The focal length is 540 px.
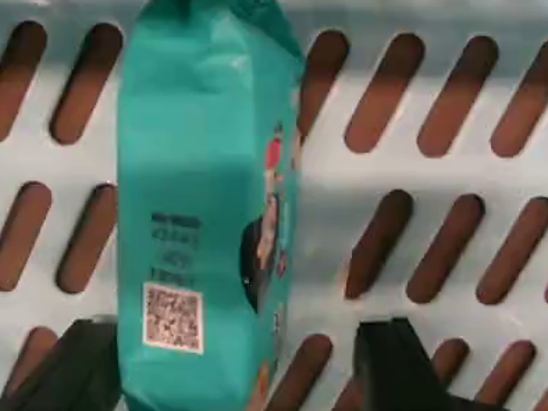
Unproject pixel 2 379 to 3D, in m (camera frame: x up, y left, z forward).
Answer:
(-0.056, 0.088, 0.179)

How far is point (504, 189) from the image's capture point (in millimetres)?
161

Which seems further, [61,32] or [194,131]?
[61,32]

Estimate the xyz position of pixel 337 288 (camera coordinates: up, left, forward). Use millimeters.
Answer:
(-25, -20, 170)

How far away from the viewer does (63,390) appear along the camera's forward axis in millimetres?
107

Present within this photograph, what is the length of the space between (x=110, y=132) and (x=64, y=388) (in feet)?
0.25

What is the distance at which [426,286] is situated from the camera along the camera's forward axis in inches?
6.65

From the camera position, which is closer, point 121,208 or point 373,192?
point 121,208

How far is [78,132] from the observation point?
15.8 centimetres

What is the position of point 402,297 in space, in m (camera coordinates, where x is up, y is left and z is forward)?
(-0.029, -0.040, 0.170)

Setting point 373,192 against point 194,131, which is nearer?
point 194,131

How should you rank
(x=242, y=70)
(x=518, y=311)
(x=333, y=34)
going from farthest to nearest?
(x=518, y=311) → (x=333, y=34) → (x=242, y=70)

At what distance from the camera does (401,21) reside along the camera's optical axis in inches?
5.87

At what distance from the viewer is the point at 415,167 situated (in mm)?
160

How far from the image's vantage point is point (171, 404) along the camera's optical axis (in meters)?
0.13

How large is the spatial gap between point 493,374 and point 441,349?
0.02 metres

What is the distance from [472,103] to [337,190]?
1.85 inches

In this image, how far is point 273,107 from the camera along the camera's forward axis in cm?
12.0

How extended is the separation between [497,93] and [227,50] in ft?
0.29

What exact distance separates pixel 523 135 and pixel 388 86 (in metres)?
0.04

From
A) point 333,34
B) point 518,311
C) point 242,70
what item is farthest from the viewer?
point 518,311

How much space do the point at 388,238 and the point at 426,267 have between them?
1.5 centimetres

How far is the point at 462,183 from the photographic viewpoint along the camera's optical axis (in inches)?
6.33
